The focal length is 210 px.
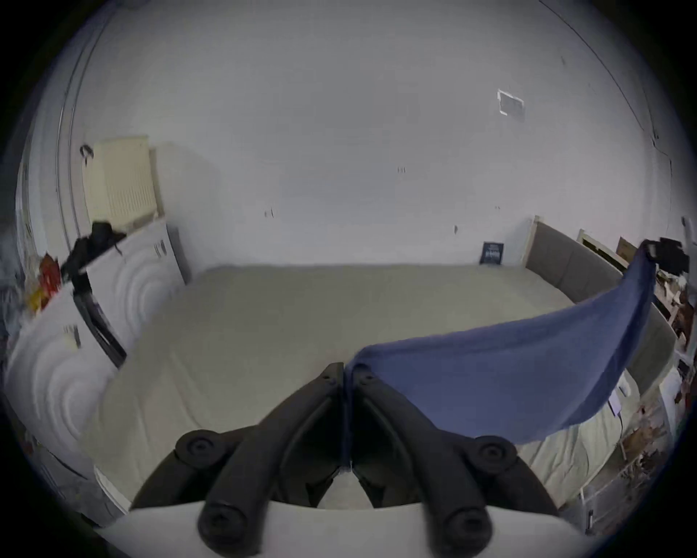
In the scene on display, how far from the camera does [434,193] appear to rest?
3.000 feet

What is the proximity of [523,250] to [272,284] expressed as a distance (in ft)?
5.01

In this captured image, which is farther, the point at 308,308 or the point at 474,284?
the point at 474,284

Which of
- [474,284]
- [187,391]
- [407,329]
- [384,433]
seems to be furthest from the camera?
[474,284]

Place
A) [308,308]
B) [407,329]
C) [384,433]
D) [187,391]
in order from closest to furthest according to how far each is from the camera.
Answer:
1. [384,433]
2. [187,391]
3. [407,329]
4. [308,308]

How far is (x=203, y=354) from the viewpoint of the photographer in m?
0.51

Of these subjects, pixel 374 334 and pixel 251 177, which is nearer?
pixel 374 334

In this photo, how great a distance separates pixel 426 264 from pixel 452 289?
26.1 cm

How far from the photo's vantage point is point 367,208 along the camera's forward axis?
0.95 meters

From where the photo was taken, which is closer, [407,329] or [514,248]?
[407,329]

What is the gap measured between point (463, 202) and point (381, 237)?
1.612 ft

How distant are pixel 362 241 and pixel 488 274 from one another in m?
0.70

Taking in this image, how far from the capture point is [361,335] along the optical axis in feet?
2.02

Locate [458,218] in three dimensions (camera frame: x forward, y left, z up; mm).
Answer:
(979, -588, 333)

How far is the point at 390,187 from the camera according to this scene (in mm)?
899

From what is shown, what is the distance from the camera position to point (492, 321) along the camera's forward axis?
63.3 centimetres

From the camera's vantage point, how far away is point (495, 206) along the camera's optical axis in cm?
93.9

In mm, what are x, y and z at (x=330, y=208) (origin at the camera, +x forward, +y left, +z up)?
(944, 90, 340)

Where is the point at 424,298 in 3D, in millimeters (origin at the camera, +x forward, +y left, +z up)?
(778, -297, -74)

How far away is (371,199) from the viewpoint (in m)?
0.93

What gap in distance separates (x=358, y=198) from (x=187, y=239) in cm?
101.1

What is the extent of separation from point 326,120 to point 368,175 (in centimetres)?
32.6

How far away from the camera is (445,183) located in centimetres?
88.6
